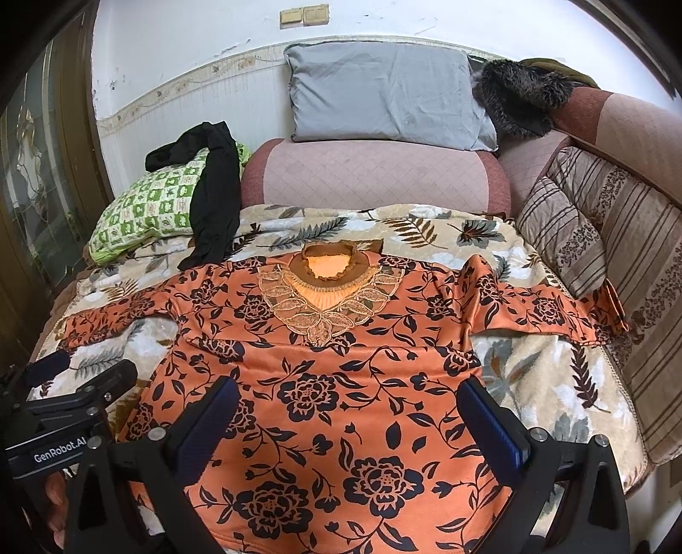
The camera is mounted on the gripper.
Q: distance camera point (212, 490)
A. 19.5 cm B. 66.9 cm C. 36.1 cm D. 10.5 cm
A: A
Q: Estimate the extra distance from the camera to point (533, 154) compared with point (218, 278).
A. 12.9 cm B. 7.4 cm C. 22.5 cm D. 39.3 cm
A: B
Q: Is point (414, 442) or point (542, 237) the nearer one?
A. point (414, 442) B. point (542, 237)
A: A
Q: Looking at this photo, what's the depth of point (156, 278)?
A. 13.9 cm B. 50.2 cm C. 7.3 cm D. 26.4 cm
A: B
Q: How much distance separates the camera from point (369, 126)?
A. 168.9 cm B. 63.2 cm C. 103.4 cm D. 38.7 cm
A: B
Q: How far is point (156, 278) away from point (542, 237)?
A. 157.7 cm B. 262.8 cm C. 94.7 cm
A: C
